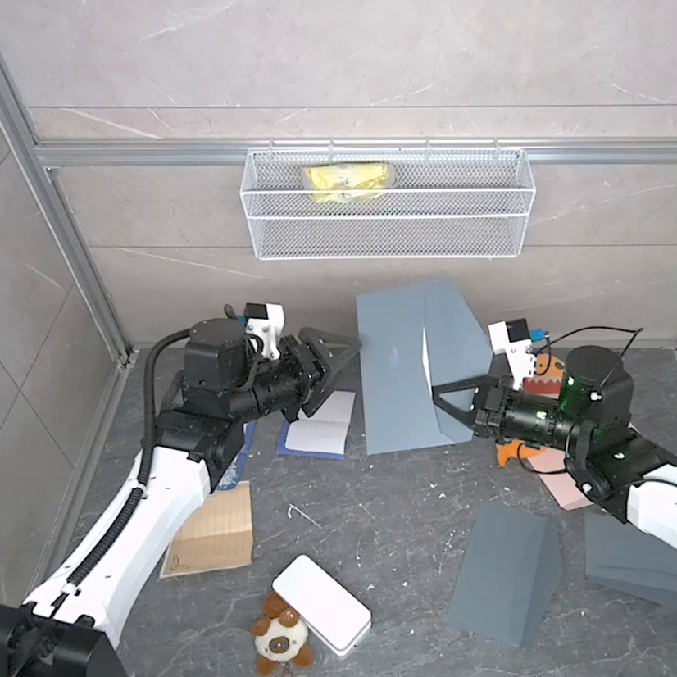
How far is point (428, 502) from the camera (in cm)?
100.3
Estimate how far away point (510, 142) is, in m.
0.932
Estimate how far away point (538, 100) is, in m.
0.894
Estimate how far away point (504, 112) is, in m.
0.902
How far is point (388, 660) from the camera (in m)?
0.847
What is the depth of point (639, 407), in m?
1.137
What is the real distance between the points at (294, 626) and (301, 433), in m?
0.346
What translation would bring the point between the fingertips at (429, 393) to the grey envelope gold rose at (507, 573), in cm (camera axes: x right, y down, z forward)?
13.7, 27.5, 17.7
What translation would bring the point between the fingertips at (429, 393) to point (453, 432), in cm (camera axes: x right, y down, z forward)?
2.7, 4.6, -2.6
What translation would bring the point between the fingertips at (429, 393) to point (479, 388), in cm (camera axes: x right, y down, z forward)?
5.6, -0.6, -3.8
